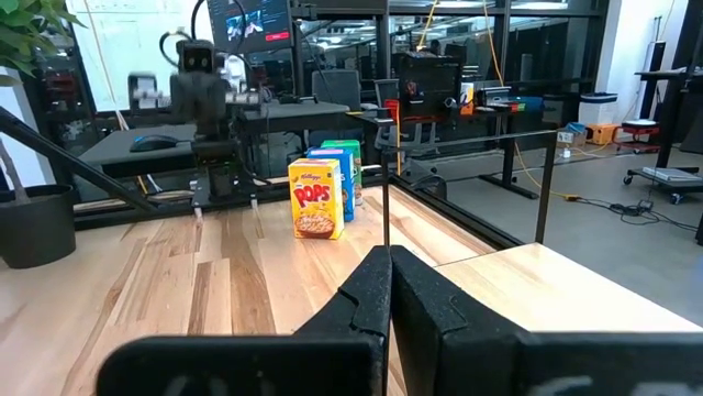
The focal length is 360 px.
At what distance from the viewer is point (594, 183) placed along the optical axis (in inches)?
137.96

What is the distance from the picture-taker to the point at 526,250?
0.411m

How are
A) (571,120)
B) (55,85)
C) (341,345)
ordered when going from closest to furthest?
(341,345), (55,85), (571,120)

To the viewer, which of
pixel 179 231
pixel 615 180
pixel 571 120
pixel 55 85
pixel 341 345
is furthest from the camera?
pixel 571 120

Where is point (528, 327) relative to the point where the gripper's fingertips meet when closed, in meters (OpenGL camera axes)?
(0.130, -0.085, -0.181)

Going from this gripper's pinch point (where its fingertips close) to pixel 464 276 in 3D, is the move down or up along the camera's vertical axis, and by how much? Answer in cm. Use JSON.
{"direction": "down", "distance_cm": 6.0}

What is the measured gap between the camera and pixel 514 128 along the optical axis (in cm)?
334.2

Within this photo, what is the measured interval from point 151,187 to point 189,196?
0.344 metres

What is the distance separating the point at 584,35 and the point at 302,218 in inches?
206.20

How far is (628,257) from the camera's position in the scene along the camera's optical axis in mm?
2213

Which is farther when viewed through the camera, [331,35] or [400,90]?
[331,35]

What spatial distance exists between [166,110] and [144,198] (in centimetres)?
26.8

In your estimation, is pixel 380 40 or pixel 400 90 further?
pixel 380 40

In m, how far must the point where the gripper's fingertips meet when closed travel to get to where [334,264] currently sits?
0.396

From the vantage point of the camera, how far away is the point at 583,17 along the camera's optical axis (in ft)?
14.142

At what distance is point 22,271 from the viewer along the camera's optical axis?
517 mm

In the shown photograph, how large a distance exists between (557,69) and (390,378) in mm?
5187

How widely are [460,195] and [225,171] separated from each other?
2.974m

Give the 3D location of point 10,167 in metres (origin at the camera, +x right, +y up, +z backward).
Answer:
(-0.515, 0.048, -0.525)

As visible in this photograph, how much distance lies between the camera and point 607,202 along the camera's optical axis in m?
3.011

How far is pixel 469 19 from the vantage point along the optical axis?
4.042 m

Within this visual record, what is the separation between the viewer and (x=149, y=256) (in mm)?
547

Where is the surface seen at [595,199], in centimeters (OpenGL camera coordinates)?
(209.3, 0.5, -309.6)

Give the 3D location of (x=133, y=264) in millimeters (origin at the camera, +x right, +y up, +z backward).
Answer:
(-329, -95, -522)

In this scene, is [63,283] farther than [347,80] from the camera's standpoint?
No

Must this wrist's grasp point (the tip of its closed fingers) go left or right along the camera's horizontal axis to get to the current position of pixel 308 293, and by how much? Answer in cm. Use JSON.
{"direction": "left", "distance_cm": 6.9}

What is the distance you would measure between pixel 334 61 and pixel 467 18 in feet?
5.373
